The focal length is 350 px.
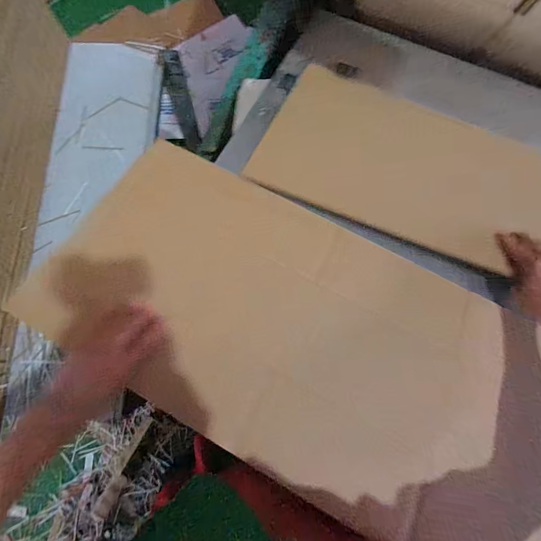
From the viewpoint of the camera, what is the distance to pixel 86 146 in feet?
2.91

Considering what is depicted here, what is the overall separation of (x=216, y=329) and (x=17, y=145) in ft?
2.27

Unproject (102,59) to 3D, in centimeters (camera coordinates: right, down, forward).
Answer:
(-48.2, -60.8, 91.6)

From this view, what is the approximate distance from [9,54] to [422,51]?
1.03 m

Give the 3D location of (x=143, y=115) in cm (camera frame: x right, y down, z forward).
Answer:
(-35.7, -43.4, 91.2)

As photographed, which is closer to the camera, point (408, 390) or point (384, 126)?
point (408, 390)

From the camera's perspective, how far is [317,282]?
22.69 inches

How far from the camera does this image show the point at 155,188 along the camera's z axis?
1.713ft

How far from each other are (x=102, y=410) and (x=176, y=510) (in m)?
0.14

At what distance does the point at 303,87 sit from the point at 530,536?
758 millimetres

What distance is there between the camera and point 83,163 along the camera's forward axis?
0.88 meters

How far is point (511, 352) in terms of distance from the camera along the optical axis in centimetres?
54.5

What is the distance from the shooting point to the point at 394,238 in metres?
0.58

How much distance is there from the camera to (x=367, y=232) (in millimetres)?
588

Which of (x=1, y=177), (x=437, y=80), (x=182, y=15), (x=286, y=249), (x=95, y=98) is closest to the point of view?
(x=286, y=249)

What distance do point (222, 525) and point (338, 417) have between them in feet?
0.69

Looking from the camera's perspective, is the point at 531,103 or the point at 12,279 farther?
the point at 531,103

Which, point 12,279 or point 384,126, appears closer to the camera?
point 384,126

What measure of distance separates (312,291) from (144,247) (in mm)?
274

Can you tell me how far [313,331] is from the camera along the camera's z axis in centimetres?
56.2

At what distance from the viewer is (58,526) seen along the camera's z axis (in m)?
0.32

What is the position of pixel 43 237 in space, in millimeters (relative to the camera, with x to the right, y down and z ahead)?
(-592, -88, 853)

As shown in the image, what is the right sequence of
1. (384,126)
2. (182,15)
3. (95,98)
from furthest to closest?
(182,15), (95,98), (384,126)
